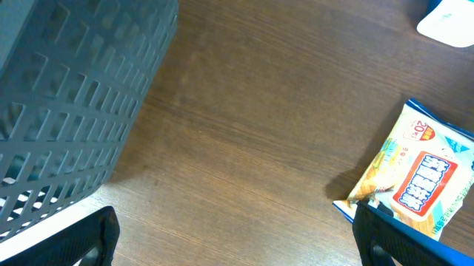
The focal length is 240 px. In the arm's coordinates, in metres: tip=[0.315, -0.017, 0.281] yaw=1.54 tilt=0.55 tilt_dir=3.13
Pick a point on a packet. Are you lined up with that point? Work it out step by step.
Packet: at (415, 182)
Spot straight below the gripper: (238, 171)
Gap right in the picture ~ 0.269 m
Gap up in the picture ~ -0.014 m
Picture right, in the arm's axes = (cos(yaw), sin(yaw)) = (cos(1.54), sin(1.54)) = (0.031, 1.000)
Picture up, in the arm's axes = (-sin(yaw), cos(yaw)) = (-1.000, 0.031)
Move = gap right * picture right + gap up * picture up = 0.269 * (0.031, 1.000) + (-0.014) * (-1.000, 0.031) = (0.022, 0.269) m
Goal = tip + move = (0.315, -0.017) + (0.022, 0.269) = (0.337, 0.252) m
Length of the move = sqrt(0.022**2 + 0.269**2) = 0.270 m
Lined up (within 0.02 m)? 0.270 >= 0.02, so no
